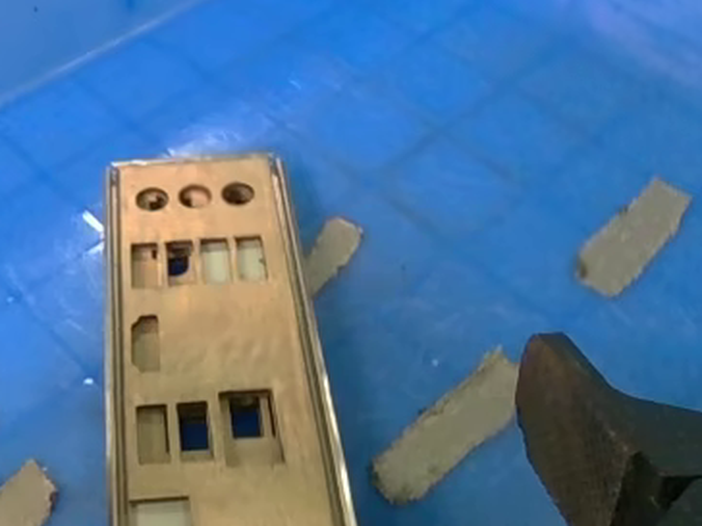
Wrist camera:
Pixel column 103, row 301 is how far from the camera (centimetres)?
Around 20.5 centimetres
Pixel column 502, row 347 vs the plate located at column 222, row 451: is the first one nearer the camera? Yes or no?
No
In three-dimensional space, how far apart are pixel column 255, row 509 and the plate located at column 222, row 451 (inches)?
Around 0.6 inches
